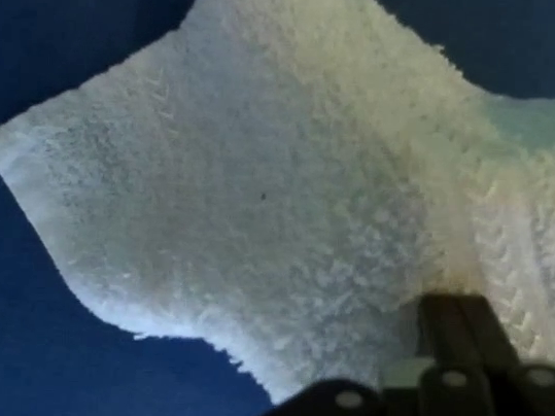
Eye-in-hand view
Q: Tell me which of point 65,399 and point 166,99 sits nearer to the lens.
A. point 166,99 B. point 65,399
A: A.
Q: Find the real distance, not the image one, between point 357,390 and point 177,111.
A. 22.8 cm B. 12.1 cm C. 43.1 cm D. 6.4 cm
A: B.
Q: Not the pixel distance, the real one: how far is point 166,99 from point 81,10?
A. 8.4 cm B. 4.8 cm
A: B.
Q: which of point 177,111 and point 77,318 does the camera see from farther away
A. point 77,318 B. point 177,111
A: A.
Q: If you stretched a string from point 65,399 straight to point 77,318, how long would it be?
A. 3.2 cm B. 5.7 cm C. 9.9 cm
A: A.
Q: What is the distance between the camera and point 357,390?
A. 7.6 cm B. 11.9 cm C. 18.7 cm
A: B.
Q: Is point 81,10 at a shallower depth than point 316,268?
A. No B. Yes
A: A.
